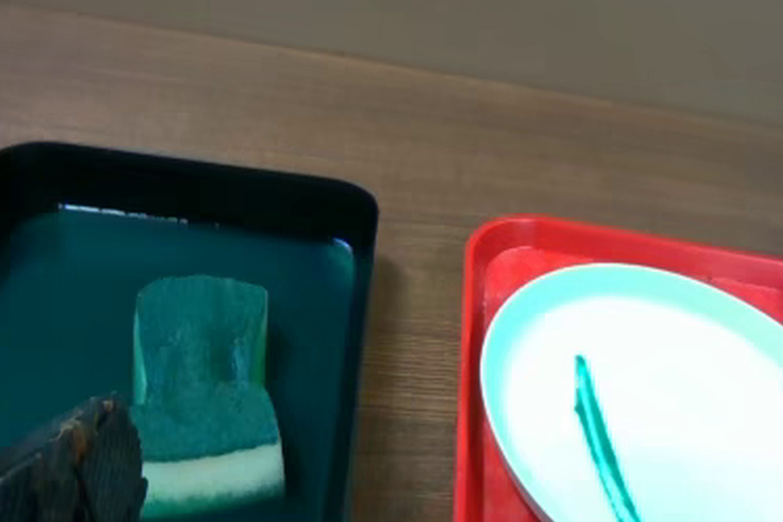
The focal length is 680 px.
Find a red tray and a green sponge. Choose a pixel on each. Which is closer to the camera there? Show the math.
Red tray: at (523, 247), depth ≈ 40.3 cm
Green sponge: at (201, 414), depth ≈ 23.5 cm
Compare the depths: 23.5 < 40.3
Closer to the camera: green sponge
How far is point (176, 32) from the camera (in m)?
0.565
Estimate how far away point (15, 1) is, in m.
0.548
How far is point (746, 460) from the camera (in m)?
0.301
